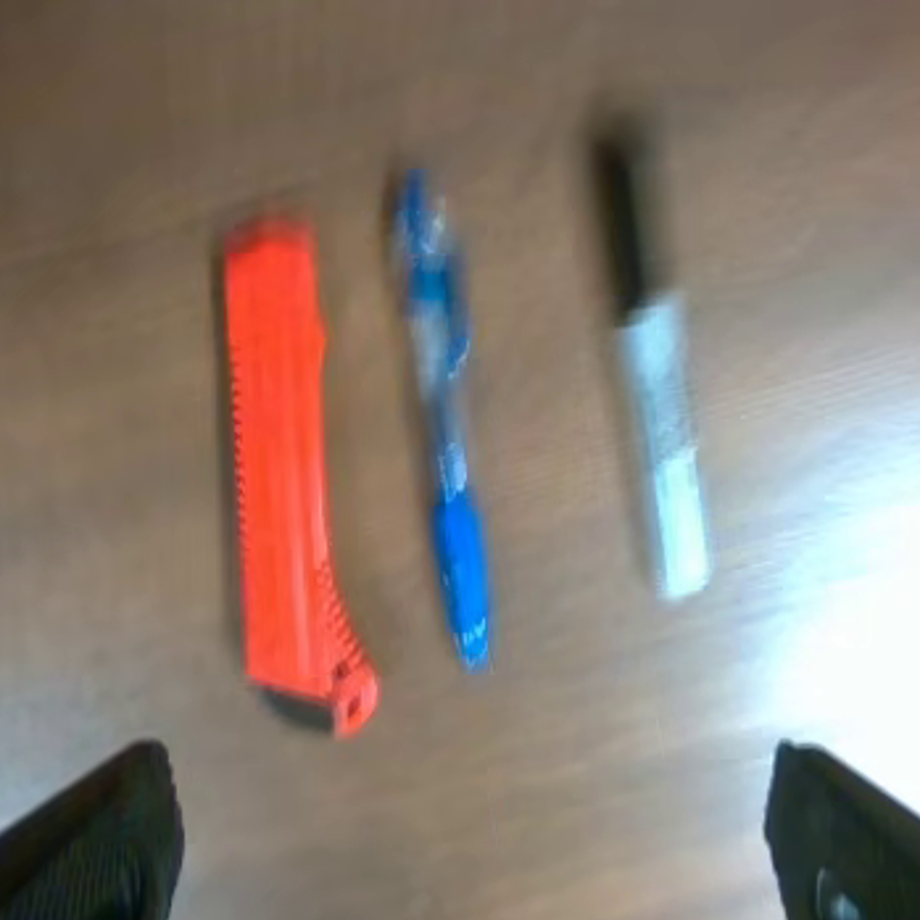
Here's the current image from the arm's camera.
- the pen at (438, 315) depth (from camera): 9.4 inches.
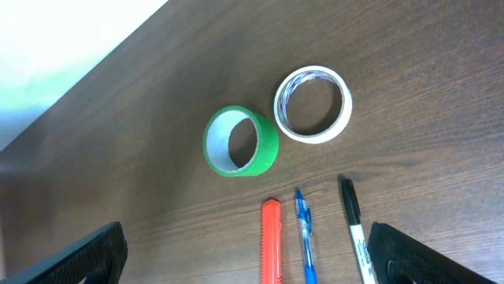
- the green tape roll at (233, 113) depth (from camera): 13.3 inches.
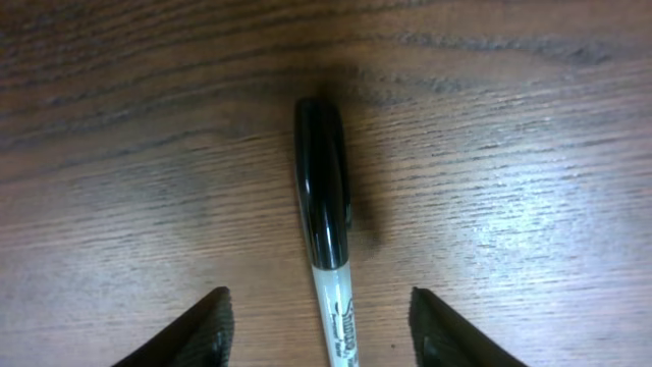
- the pen at (322, 178) depth (from camera): 3.5 inches.
